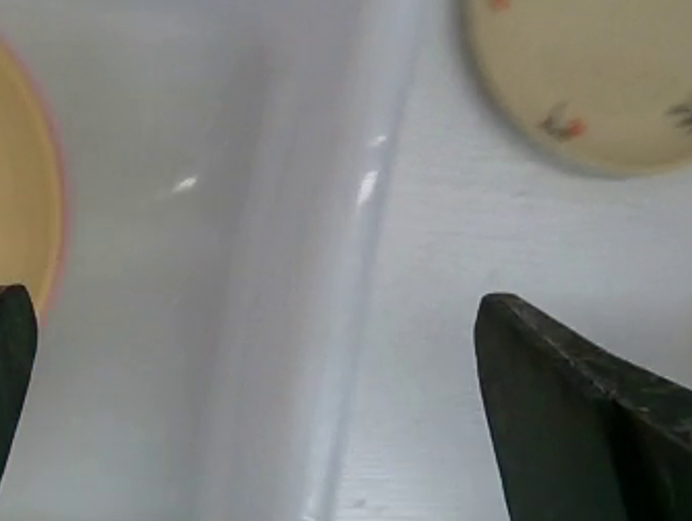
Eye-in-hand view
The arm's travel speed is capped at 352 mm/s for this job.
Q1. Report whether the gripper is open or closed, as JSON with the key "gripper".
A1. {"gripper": "open"}

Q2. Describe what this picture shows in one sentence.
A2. Two dark gripper fingers reach over a pale surface and the edge of a clear or whitish plastic container, with a round yellow item partly visible on the left and a round cream item with small floral marks at the top right.

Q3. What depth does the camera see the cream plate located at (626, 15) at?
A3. Estimated at 40.7 centimeters.

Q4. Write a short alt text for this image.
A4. Gripper above two round dish-like items

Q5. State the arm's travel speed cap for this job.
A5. 352 mm/s

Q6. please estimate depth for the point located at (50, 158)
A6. The camera is 31.0 centimeters from the point located at (50, 158).

